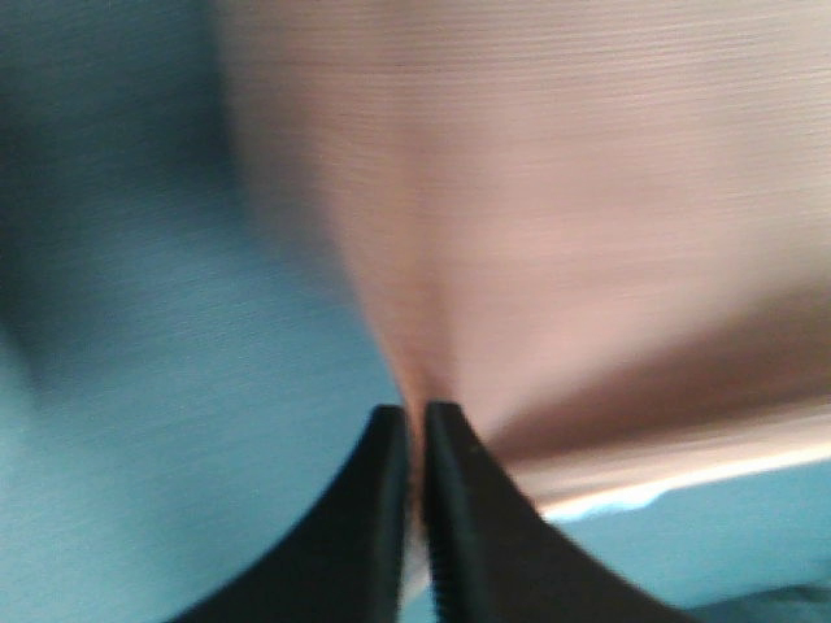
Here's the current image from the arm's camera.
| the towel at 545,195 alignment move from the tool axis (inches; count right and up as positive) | 1.3, 1.5 |
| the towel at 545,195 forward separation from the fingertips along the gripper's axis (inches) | 1.9 |
